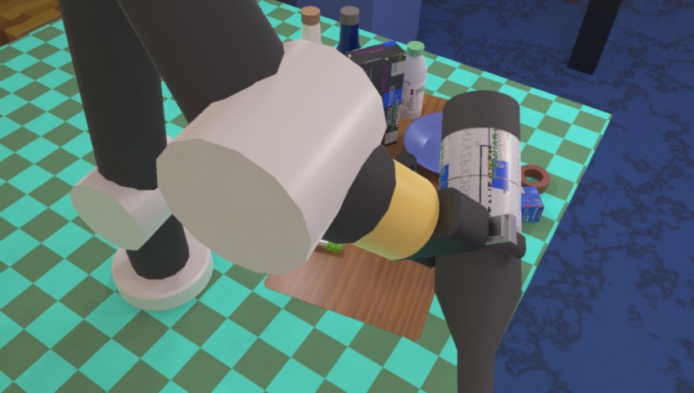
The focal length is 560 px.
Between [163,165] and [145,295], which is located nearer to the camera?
[163,165]

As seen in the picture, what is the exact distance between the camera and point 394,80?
91.4 cm

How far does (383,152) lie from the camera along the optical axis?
38.0 centimetres

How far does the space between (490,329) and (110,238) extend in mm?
460

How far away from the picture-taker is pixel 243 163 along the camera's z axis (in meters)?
0.286

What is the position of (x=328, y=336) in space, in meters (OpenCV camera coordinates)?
(-0.024, 0.184, 0.741)

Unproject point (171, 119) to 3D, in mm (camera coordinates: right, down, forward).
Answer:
(-327, -143, 1052)

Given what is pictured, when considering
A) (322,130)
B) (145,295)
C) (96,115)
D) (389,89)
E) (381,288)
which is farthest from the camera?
(389,89)

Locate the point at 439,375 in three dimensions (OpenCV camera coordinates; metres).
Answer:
(0.116, 0.224, 0.707)

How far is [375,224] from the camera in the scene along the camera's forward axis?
37.4 centimetres

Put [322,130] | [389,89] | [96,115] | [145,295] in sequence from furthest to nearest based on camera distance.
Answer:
[389,89]
[145,295]
[96,115]
[322,130]

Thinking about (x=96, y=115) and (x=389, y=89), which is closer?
(x=96, y=115)

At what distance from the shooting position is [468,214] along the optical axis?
42.0 centimetres

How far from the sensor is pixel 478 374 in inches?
18.27

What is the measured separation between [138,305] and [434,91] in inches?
27.27

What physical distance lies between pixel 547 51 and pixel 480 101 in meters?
2.222

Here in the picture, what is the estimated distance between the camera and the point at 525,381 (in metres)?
1.421

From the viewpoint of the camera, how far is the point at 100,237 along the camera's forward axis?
33.44 inches

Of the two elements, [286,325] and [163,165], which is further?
[286,325]

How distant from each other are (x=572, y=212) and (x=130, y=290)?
1498 millimetres

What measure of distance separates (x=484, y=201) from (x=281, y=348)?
36.5cm

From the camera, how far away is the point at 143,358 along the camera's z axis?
0.713 meters

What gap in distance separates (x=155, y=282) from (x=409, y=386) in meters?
0.357
